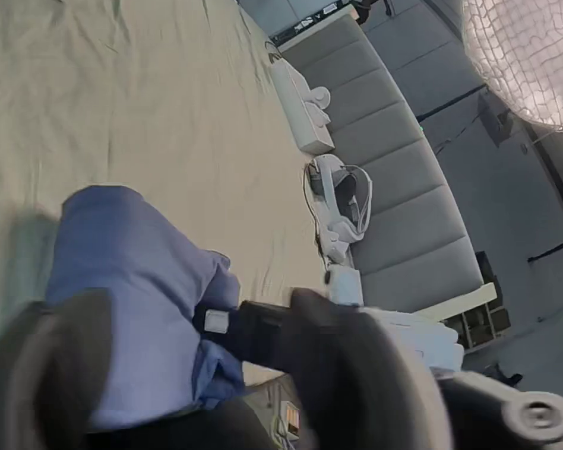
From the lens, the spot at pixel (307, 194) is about 32.9in away.
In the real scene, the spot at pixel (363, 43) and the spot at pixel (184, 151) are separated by 41.5in, point to point.
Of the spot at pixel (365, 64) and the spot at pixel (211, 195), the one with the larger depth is the spot at pixel (365, 64).
